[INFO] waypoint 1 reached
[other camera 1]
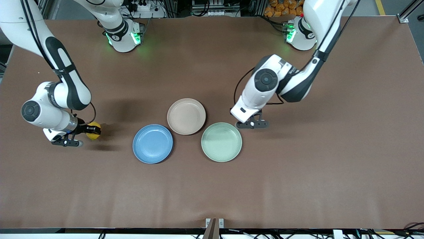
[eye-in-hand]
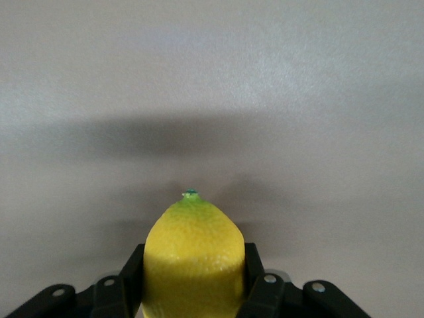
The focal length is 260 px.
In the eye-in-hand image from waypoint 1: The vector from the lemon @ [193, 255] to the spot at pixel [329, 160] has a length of 11.7cm.
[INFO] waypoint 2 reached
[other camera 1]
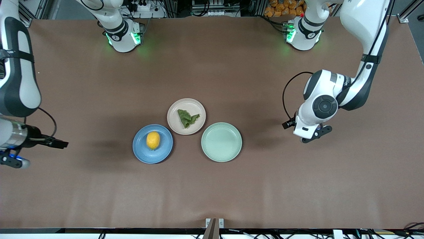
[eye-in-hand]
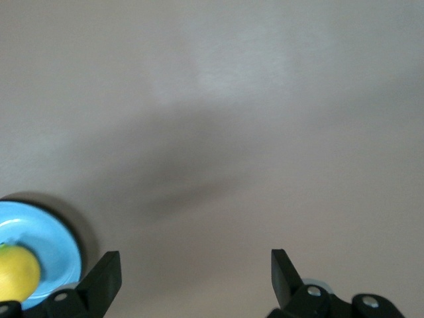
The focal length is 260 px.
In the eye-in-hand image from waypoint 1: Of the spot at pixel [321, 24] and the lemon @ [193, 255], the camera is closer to the lemon @ [193, 255].
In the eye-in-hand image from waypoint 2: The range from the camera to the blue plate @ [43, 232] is 39.9cm.
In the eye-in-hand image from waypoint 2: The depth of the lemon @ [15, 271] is 36.0cm.
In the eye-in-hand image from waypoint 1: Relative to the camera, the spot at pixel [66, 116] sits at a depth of 17.8cm.
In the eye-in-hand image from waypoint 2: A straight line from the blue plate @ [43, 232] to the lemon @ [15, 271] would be 6.0cm long.
